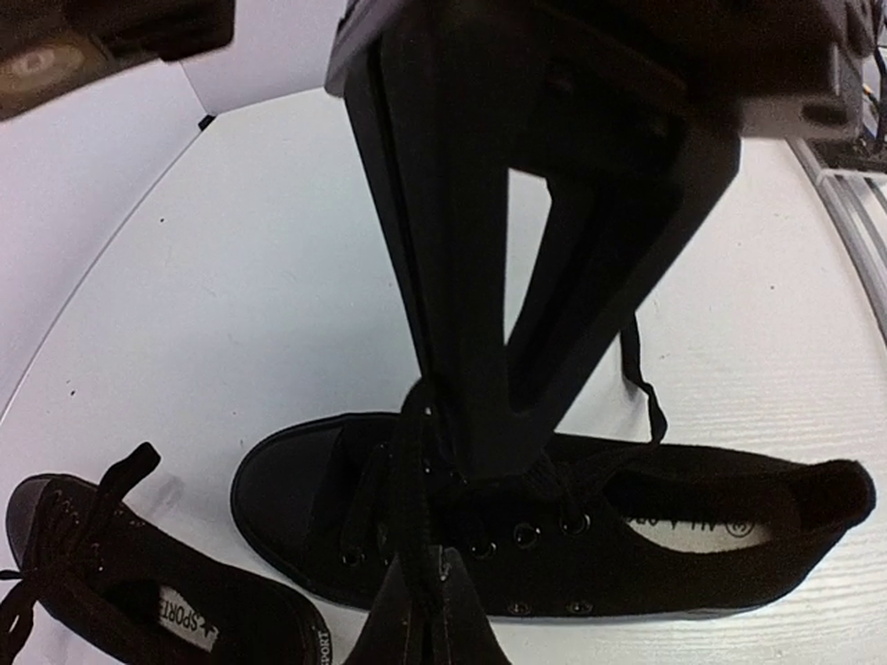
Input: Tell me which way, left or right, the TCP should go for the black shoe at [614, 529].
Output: right
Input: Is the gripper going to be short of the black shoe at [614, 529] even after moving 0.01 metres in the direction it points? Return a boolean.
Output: true
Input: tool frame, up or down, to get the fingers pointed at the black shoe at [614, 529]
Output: down
